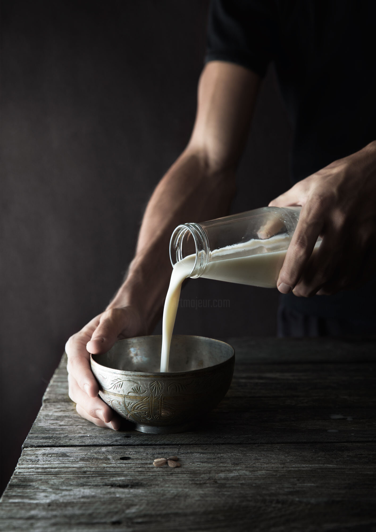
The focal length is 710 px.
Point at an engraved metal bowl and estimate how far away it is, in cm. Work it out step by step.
Position in the image: (164, 389)
Edge pixels: (100, 384), (232, 376)
Span in pixels = √((232 − 100)² + (384 − 376)²) = 132 px
True span ≈ 13.0 cm
Distance from the camera = focal length × true span ÷ span in pixels = 710 × 13.0 ÷ 132 = 69.9 cm
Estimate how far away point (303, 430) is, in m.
0.716
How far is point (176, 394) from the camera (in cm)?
67.6
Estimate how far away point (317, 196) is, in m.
0.768
